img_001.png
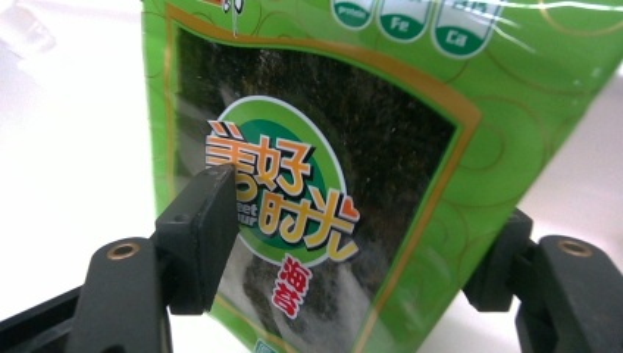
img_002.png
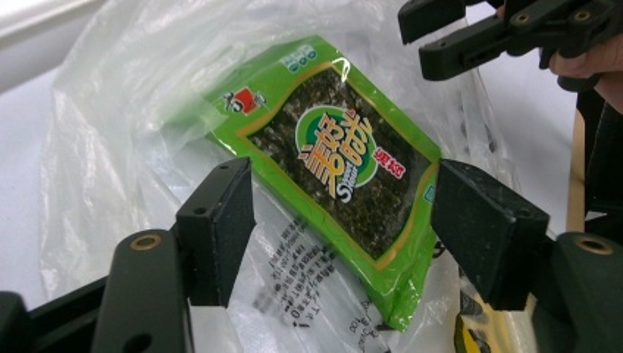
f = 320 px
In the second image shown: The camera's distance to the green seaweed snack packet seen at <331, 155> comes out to 6.7 inches.
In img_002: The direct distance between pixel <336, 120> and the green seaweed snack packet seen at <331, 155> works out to 0.9 inches.
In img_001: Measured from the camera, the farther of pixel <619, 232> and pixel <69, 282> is pixel <69, 282>.
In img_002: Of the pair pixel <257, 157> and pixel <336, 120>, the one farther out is pixel <336, 120>.
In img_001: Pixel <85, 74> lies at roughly 6.4 inches from the camera.
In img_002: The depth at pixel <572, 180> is 11.6 inches.
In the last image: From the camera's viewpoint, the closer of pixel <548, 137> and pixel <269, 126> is pixel <269, 126>.
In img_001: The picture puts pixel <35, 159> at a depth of 6.4 inches.
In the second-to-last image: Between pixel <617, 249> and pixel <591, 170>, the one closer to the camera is pixel <591, 170>.
